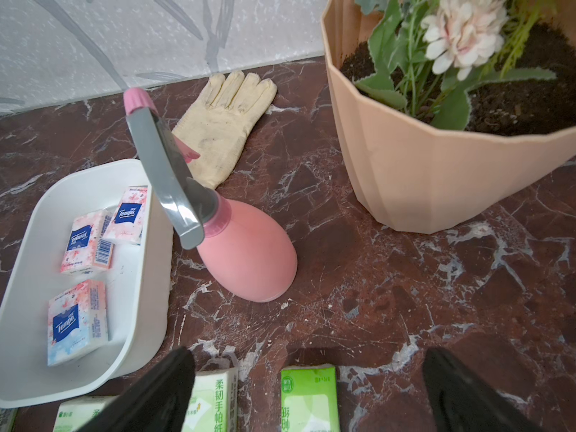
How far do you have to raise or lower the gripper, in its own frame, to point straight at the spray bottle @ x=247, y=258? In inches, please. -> 1.1in down
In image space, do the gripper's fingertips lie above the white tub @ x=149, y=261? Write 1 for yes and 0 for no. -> 0
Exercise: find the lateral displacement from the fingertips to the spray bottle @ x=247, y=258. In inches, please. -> 2.0in to the left
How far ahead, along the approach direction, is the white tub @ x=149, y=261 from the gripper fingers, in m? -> 0.158m
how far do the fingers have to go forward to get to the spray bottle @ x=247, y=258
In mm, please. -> 101mm
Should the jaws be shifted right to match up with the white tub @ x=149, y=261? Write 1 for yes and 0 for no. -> 0
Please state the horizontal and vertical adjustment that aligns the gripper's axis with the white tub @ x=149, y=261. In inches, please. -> 7.1in to the left; 2.9in down
